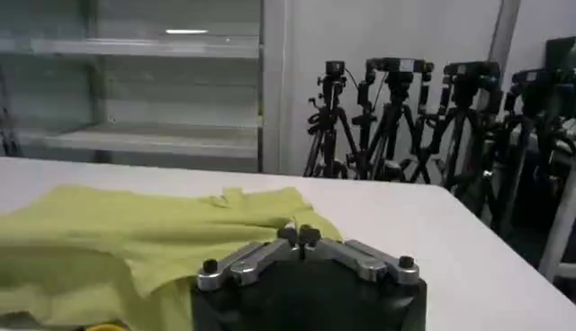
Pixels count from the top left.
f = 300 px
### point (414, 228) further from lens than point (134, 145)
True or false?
false

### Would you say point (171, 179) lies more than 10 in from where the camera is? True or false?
true

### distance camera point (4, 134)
43 in

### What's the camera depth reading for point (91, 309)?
11 in

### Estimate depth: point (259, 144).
40 in

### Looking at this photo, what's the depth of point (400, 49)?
60 in

